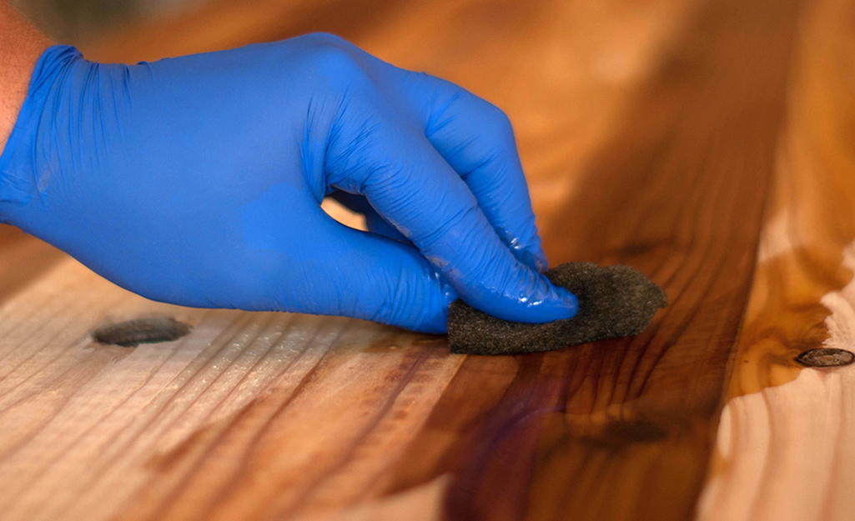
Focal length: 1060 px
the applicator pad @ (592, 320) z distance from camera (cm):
30
